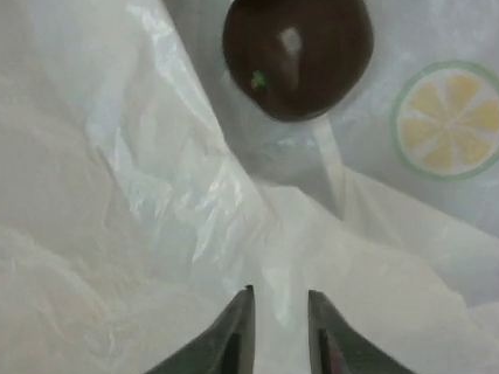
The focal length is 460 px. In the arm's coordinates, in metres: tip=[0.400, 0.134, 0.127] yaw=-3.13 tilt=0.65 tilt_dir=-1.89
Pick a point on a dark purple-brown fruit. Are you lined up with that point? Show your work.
Dark purple-brown fruit: pixel (297, 28)
Spot straight below the gripper: (234, 226)
Gap right in the picture ≈ 0.022 m
Gap up in the picture ≈ 0.094 m
Picture right, in the arm's axes = (cos(yaw), sin(yaw)) = (cos(-3.13), sin(-3.13)) = (-1.000, -0.012)
Picture up, in the arm's axes = (-sin(yaw), cos(yaw)) = (0.012, -1.000)
Move = gap right * picture right + gap up * picture up = 0.022 * (-1.000, -0.012) + 0.094 * (0.012, -1.000) = (-0.021, -0.094) m
New position = tip + move = (0.400, 0.134) + (-0.021, -0.094) = (0.379, 0.040) m
Length of the move = sqrt((-0.021)^2 + (-0.094)^2) = 0.096 m
Lined up (within 0.02 m)? 0.096 >= 0.02, so no
